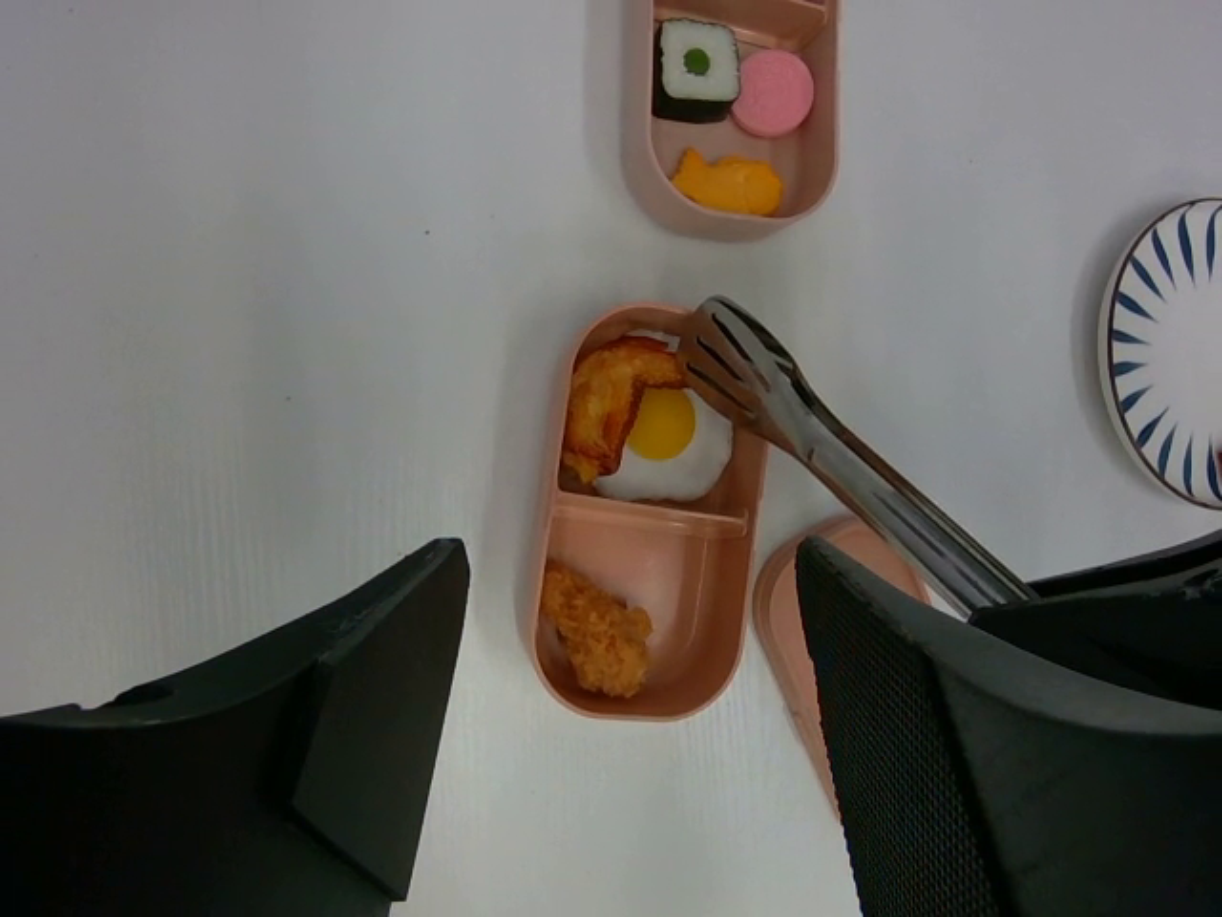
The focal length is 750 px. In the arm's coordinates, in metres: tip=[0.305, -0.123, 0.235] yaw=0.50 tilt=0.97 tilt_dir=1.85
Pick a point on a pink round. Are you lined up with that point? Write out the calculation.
Pink round: pixel (774, 90)
Where the gripper would land if lowered straight down: (491, 529)
Error right in the picture ~ 0.136 m
Error up in the picture ~ 0.223 m
Picture right, in the arm's axes = (cos(yaw), sin(yaw)) = (cos(0.50), sin(0.50)) = (0.878, 0.479)
Picture up, in the arm's axes = (-sin(yaw), cos(yaw)) = (-0.479, 0.878)
Move = error right * picture right + error up * picture up = 0.136 * (0.878, 0.479) + 0.223 * (-0.479, 0.878) = (0.013, 0.261) m
New position = tip + move = (0.305, -0.123) + (0.013, 0.261) = (0.318, 0.138) m
Distance to move = sqrt(0.013**2 + 0.261**2) = 0.261 m
Lined up (within 0.02 m)? 0.261 >= 0.02, so no
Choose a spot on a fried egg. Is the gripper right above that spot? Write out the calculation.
Fried egg: pixel (663, 430)
Where the gripper would land if lowered straight down: (491, 529)
Error right in the picture ~ 0.081 m
Error up in the picture ~ 0.049 m
Picture right, in the arm's axes = (cos(yaw), sin(yaw)) = (cos(0.50), sin(0.50)) = (0.878, 0.479)
Picture up, in the arm's axes = (-sin(yaw), cos(yaw)) = (-0.479, 0.878)
Move = error right * picture right + error up * picture up = 0.081 * (0.878, 0.479) + 0.049 * (-0.479, 0.878) = (0.048, 0.082) m
New position = tip + move = (0.305, -0.123) + (0.048, 0.082) = (0.353, -0.041) m
Distance to move = sqrt(0.048**2 + 0.082**2) = 0.095 m
Lined up (within 0.02 m)? 0.095 >= 0.02, so no
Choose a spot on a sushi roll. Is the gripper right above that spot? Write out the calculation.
Sushi roll: pixel (695, 67)
Where the gripper would land if lowered straight down: (491, 529)
Error right in the picture ~ 0.091 m
Error up in the picture ~ 0.225 m
Picture right, in the arm's axes = (cos(yaw), sin(yaw)) = (cos(0.50), sin(0.50)) = (0.878, 0.479)
Picture up, in the arm's axes = (-sin(yaw), cos(yaw)) = (-0.479, 0.878)
Move = error right * picture right + error up * picture up = 0.091 * (0.878, 0.479) + 0.225 * (-0.479, 0.878) = (-0.028, 0.241) m
New position = tip + move = (0.305, -0.123) + (-0.028, 0.241) = (0.277, 0.118) m
Distance to move = sqrt((-0.028)**2 + 0.241**2) = 0.243 m
Lined up (within 0.02 m)? 0.243 >= 0.02, so no
